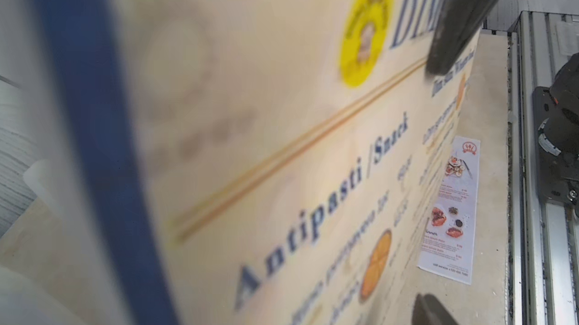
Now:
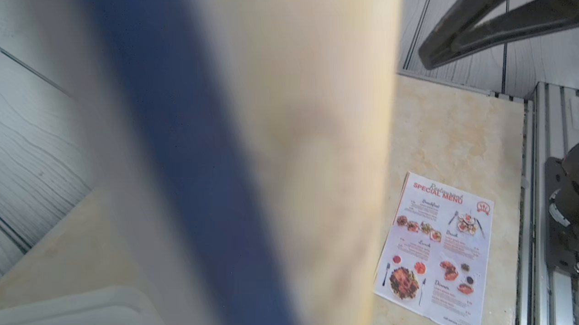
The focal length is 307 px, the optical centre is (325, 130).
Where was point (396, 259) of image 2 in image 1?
hidden
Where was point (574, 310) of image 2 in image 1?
[569, 239]
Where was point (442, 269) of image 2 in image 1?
[429, 216]
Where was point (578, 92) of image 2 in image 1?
[564, 16]
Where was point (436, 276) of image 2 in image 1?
[423, 224]
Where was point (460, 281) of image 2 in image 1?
[448, 226]
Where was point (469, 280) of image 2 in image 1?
[457, 223]
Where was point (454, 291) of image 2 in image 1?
[443, 236]
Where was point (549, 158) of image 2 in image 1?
[536, 88]
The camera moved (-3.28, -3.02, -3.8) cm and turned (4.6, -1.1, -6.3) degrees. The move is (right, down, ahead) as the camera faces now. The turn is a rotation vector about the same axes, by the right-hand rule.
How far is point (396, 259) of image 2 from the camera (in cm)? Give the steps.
Same point in image 1: hidden, so can't triangulate
Depth by eye ≈ 44.1 cm
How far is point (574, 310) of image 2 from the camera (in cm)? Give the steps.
Same point in image 1: (569, 239)
Lens distortion: small, but non-square pixels can throw off triangulation
Depth by eye ≈ 39.5 cm
